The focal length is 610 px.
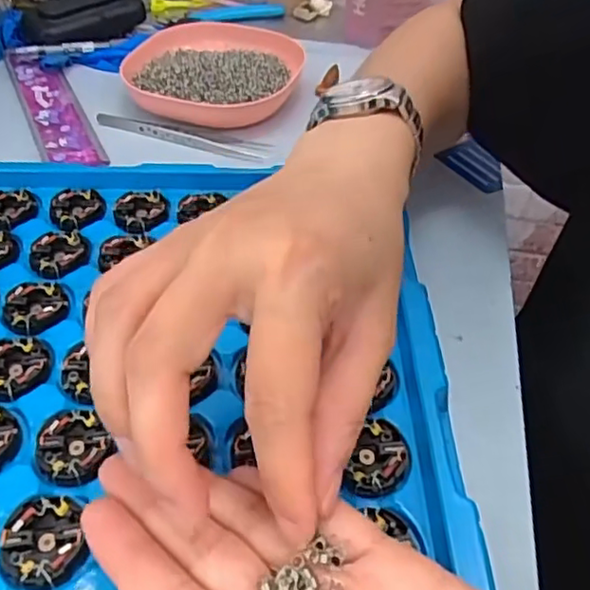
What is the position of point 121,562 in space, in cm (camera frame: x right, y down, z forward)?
(-5.1, 7.8, 18.3)

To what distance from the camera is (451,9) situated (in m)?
0.355

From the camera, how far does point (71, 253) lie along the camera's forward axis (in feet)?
1.073

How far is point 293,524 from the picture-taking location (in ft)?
0.602

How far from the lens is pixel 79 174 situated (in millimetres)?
365

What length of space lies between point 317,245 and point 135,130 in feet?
1.006

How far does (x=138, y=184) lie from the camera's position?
1.211 feet

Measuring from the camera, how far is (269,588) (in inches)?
7.12

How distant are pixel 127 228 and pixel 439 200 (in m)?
0.196

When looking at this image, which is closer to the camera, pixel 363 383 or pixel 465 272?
pixel 363 383

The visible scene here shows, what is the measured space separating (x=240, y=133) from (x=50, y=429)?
0.255 metres

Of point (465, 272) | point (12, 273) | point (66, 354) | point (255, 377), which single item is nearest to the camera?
point (255, 377)

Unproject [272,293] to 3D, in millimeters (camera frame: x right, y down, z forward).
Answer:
(-6, -1, 173)

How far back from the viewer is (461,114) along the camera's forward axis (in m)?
0.347

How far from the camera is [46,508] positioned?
234 millimetres

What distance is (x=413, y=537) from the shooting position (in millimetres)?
237

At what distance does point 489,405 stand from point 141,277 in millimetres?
184

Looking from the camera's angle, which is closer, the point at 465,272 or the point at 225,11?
the point at 465,272

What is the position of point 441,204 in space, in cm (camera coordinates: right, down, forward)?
(9.3, -5.8, 39.1)

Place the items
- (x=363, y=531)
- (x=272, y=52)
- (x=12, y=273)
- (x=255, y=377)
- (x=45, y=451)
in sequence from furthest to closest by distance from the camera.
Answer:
1. (x=272, y=52)
2. (x=12, y=273)
3. (x=45, y=451)
4. (x=363, y=531)
5. (x=255, y=377)

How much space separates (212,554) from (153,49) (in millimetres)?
412

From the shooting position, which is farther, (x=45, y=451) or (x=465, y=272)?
(x=465, y=272)
